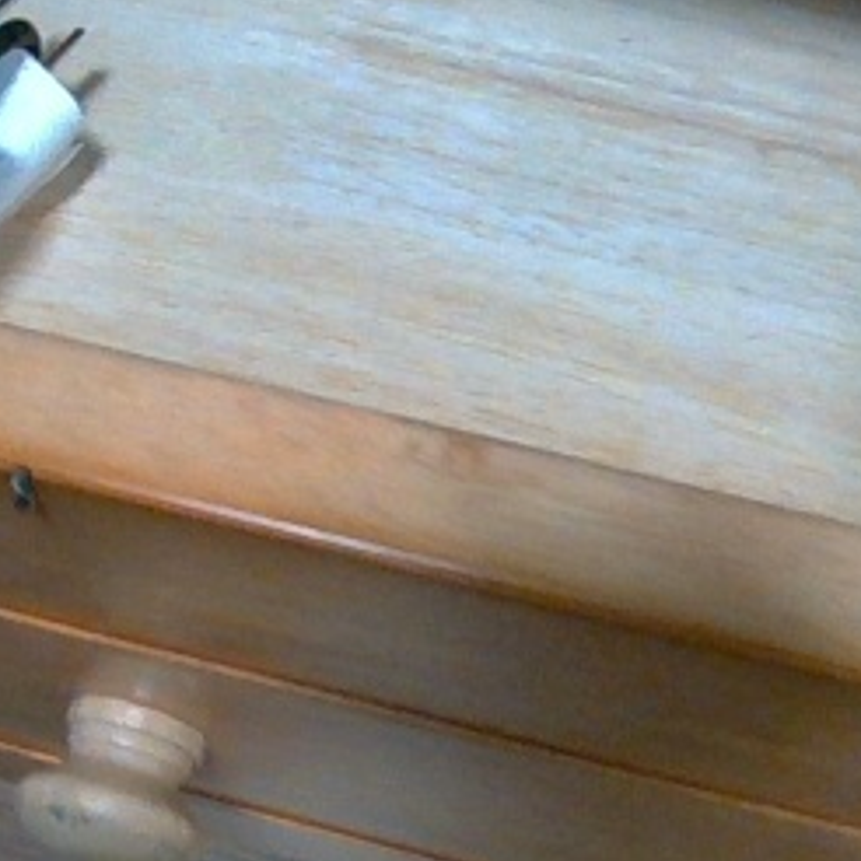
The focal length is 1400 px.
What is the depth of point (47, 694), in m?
0.180
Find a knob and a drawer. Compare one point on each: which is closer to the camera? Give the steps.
Knob: pixel (110, 778), depth ~ 16.6 cm
Drawer: pixel (614, 540), depth ~ 11.4 cm
Compare the depths: 11.4 < 16.6
Answer: drawer
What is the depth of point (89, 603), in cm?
14.5
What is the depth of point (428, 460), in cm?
11.7
